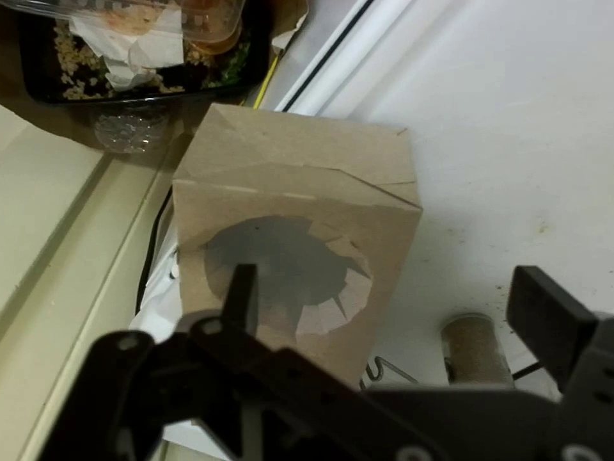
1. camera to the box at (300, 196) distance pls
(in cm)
20
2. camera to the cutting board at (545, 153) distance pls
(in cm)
26
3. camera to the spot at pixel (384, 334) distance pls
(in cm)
37
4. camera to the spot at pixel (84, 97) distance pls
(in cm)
43
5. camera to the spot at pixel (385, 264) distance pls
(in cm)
22
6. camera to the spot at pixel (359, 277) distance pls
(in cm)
22
